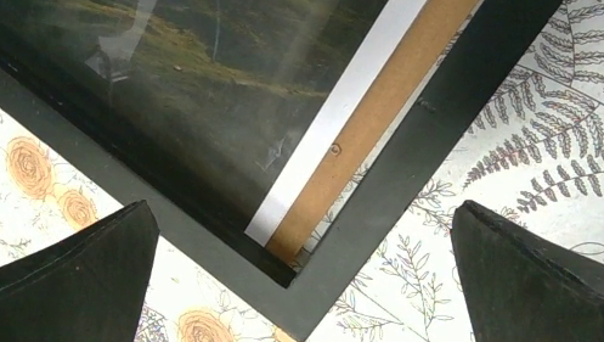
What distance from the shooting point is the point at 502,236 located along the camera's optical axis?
0.110m

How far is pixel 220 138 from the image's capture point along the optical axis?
246mm

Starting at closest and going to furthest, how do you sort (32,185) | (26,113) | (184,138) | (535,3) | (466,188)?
1. (535,3)
2. (466,188)
3. (184,138)
4. (26,113)
5. (32,185)

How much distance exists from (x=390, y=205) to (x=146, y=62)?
134 mm

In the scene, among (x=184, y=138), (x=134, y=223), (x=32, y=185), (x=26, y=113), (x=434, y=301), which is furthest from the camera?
(x=32, y=185)

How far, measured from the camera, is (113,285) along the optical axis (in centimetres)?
11.8

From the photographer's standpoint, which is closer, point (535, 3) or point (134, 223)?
point (134, 223)

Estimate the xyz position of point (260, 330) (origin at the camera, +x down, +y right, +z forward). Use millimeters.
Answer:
(84, -22, 281)

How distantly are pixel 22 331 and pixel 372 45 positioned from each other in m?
0.156

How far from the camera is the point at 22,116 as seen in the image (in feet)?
0.924

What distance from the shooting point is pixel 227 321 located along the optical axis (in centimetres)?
28.9

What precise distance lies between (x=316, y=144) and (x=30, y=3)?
17.0cm

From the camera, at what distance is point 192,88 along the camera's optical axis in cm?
24.3

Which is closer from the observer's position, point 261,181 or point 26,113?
point 261,181

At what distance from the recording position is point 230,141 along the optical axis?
0.244 meters

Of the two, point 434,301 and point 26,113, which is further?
point 26,113

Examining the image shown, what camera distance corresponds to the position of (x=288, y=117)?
8.95 inches

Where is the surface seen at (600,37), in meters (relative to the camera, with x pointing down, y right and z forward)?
(-0.045, 0.100, 0.173)

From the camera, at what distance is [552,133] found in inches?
7.46

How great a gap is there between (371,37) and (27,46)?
7.57 inches

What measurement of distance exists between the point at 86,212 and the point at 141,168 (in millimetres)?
67

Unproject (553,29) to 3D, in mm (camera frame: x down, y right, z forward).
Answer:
(-49, 87, 178)

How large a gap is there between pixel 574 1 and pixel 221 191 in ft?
0.552
